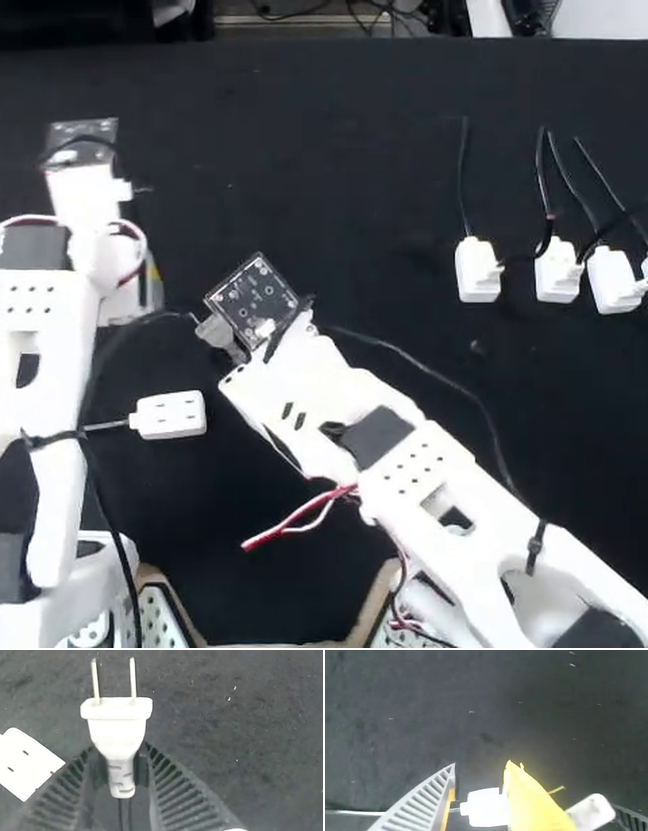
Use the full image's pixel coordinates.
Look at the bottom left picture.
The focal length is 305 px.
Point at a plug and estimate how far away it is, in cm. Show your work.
Location: (116, 722)
Edges: (86, 719), (145, 732)
Span in the image = sqrt((145 - 86)^2 + (732 - 719)^2) = 60 px
True span ≈ 2.3 cm
Depth = focal length * true span / span in the image = 305 * 2.3 / 60 = 11.7 cm
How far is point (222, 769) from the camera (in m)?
0.20
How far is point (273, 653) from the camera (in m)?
0.24
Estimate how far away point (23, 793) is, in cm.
18.2
